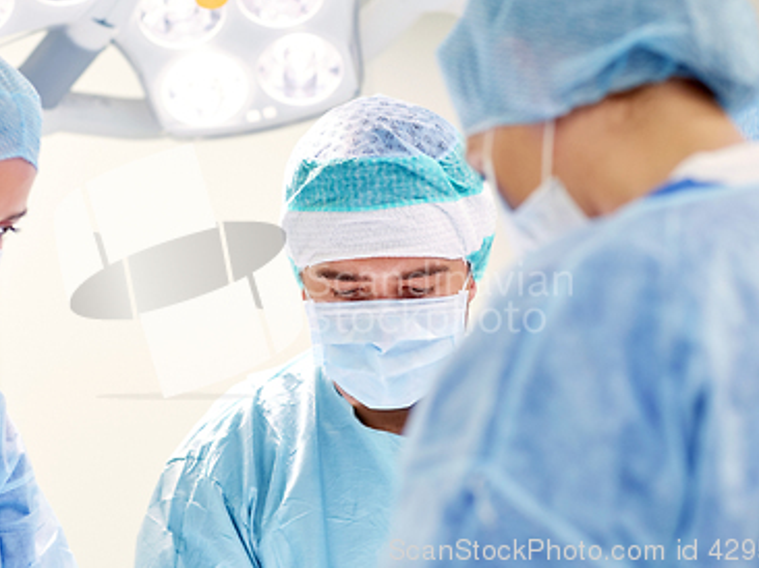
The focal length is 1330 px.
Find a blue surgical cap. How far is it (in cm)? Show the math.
Location: (384, 189)
Edges: (287, 177), (492, 204)
Size in pixels = √((492 - 287)² + (204 - 177)²) = 207 px
Actual size ≈ 20.0 cm
Depth = focal length × actual size / size in pixels = 1330 × 20.0 / 207 = 128.5 cm
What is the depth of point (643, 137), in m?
0.806
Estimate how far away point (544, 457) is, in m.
0.757
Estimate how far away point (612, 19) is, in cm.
83.5
